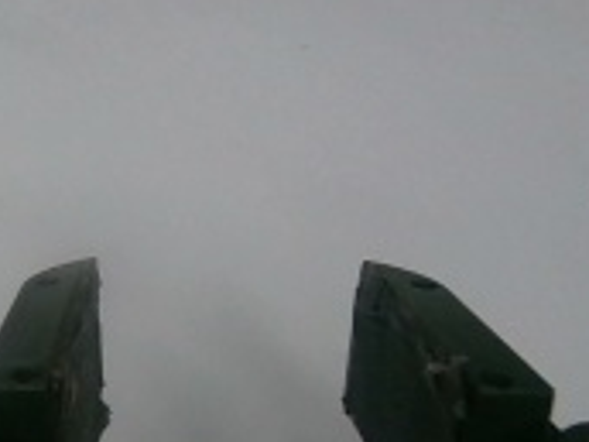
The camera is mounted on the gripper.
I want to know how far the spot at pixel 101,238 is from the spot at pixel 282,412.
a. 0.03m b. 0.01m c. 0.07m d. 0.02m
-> c
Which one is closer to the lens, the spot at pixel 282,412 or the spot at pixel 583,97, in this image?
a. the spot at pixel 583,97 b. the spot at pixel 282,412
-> b
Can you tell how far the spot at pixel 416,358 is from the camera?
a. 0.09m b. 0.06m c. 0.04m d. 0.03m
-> a
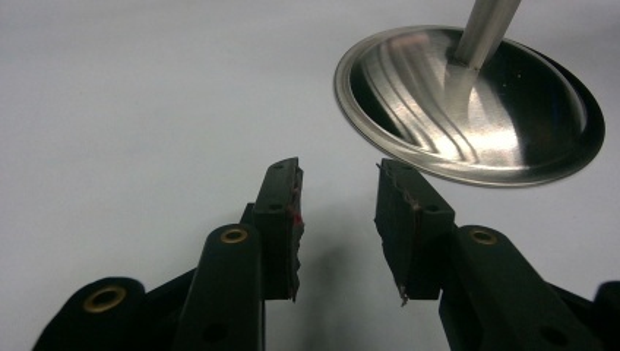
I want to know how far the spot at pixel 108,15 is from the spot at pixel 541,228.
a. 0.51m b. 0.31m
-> b
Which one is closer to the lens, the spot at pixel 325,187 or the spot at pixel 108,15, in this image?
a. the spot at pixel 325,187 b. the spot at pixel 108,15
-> a
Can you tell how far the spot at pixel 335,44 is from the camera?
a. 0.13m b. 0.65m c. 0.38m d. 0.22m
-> d
